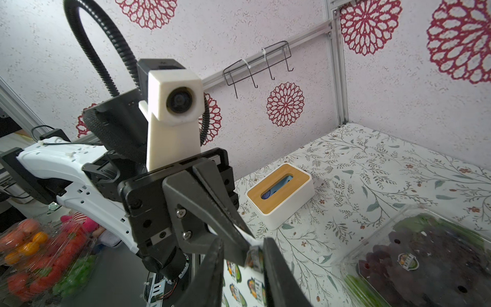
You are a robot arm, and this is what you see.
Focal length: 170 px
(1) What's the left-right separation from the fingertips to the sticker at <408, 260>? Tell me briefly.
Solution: About 24.1cm right, I think.
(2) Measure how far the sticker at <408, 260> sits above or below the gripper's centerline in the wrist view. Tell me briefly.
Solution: Around 16.0cm down, I think.
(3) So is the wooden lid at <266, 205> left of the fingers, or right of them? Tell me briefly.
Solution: The answer is right.
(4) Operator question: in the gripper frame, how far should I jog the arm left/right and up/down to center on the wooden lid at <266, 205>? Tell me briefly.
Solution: You'd move 6.1cm right and 24.8cm down.
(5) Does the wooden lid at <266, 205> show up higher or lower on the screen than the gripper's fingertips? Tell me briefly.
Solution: In the 2D image, the wooden lid at <266, 205> appears higher than the gripper's fingertips.
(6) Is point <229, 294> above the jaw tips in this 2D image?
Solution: No.
